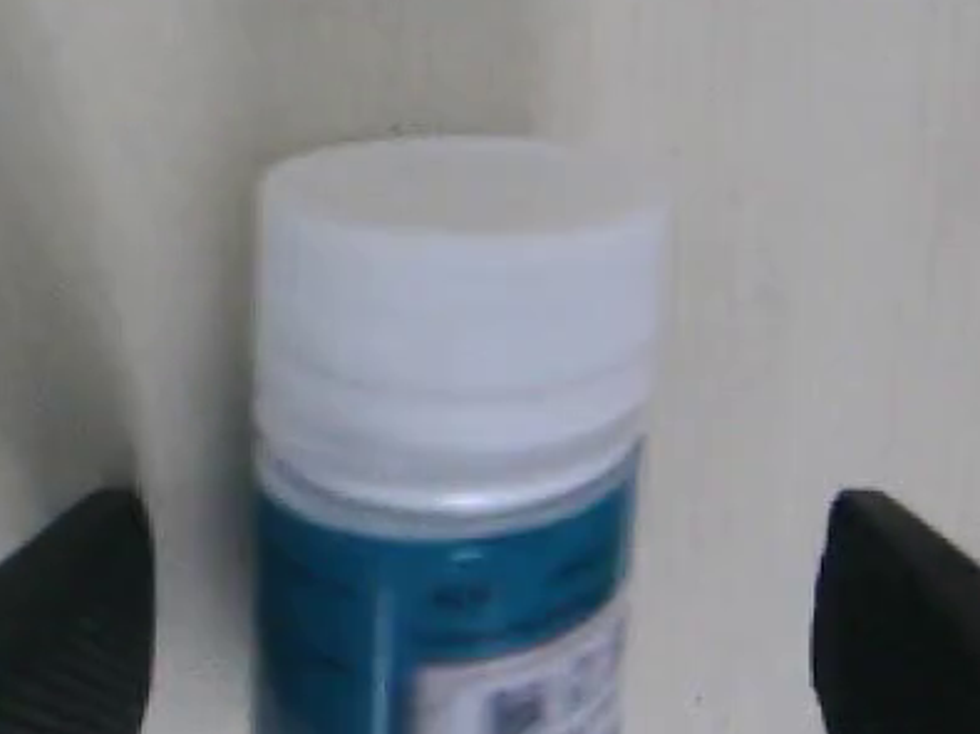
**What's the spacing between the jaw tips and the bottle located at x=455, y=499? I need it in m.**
It's 0.025 m.

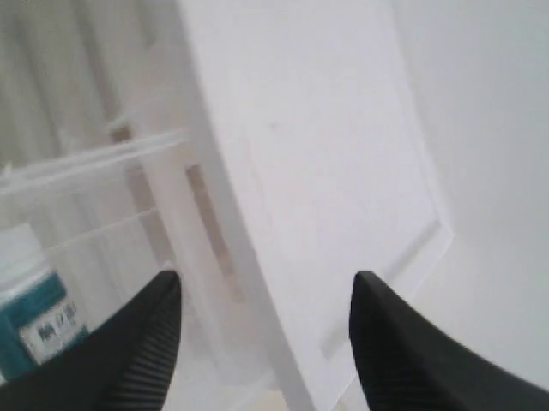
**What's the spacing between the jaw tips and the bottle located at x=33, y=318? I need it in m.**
It's 0.113 m.

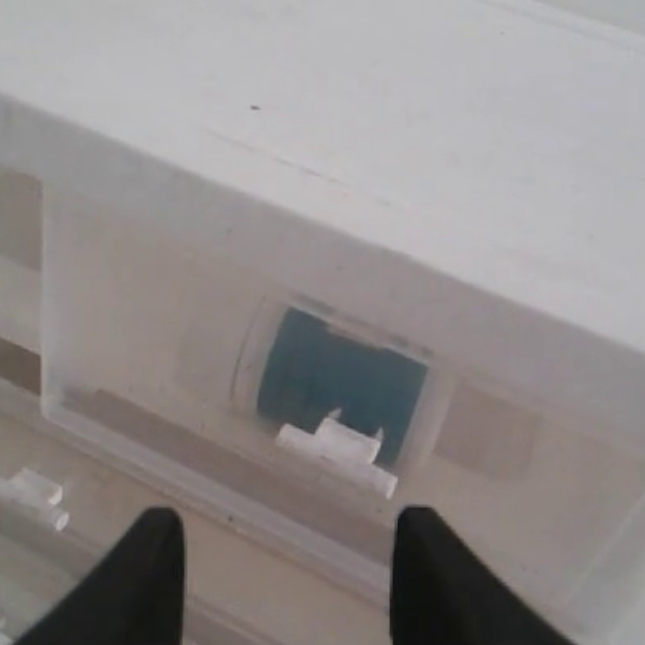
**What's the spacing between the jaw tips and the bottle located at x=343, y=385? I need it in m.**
It's 0.075 m.

